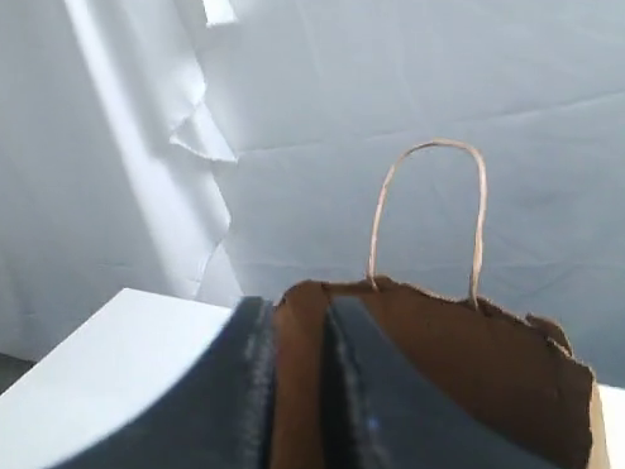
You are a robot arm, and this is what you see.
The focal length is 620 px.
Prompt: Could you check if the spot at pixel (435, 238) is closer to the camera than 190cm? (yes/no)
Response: Yes.

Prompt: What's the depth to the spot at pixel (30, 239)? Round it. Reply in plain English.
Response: Roughly 144cm from the viewpoint.

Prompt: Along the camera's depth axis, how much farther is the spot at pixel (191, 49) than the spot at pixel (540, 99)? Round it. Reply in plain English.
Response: by 21cm

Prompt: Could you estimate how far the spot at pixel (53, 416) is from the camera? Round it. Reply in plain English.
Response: Close to 77cm.

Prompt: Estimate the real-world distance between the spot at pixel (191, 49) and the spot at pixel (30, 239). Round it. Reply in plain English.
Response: Estimated: 69cm.

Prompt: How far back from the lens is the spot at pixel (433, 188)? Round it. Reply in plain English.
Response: The camera is 96cm from the spot at pixel (433, 188).

